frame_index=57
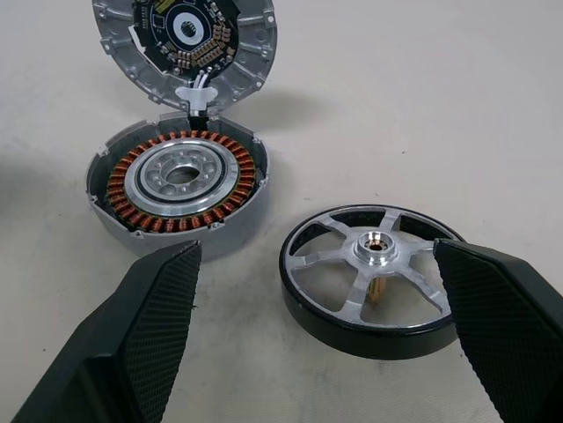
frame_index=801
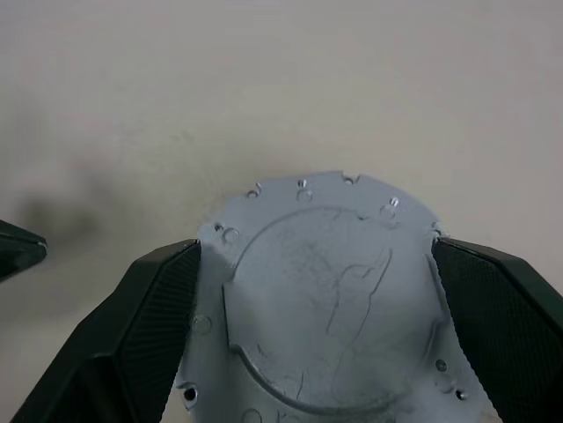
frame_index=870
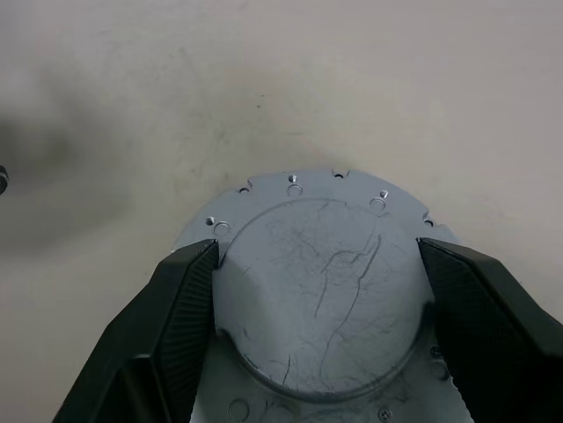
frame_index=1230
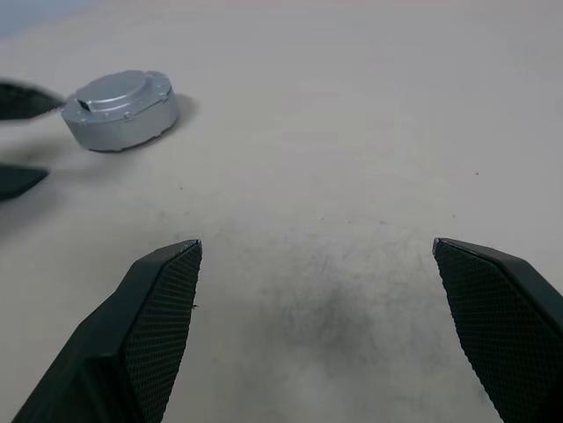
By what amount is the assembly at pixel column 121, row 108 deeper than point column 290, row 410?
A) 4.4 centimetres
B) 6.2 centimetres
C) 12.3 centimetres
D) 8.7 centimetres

C

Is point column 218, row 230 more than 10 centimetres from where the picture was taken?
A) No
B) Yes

B

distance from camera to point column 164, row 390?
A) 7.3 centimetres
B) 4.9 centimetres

A

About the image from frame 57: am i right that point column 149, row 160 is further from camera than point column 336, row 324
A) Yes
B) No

A

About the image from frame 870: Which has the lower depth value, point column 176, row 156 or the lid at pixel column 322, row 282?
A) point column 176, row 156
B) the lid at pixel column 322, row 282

B

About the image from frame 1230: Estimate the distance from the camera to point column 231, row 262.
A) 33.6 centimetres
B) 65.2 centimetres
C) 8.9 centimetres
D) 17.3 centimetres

D

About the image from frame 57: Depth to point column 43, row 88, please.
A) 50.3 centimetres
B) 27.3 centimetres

B

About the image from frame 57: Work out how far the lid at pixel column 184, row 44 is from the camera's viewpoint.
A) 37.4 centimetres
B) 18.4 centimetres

B

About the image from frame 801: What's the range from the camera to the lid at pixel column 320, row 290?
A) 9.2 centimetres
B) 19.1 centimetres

A

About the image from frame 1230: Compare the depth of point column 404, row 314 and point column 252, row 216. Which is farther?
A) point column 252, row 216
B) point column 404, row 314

A

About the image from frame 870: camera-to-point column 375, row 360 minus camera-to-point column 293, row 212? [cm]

-2.1 centimetres.

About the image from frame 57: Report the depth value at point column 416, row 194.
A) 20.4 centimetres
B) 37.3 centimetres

A

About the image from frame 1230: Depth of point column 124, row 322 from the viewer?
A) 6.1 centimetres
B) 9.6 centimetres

A

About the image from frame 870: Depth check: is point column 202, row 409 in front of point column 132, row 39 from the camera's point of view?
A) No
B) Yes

B

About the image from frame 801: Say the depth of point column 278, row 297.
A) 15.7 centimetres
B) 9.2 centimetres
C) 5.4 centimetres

B

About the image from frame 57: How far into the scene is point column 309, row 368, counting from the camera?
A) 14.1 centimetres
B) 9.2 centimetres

A

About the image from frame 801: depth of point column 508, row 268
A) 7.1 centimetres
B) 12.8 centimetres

A

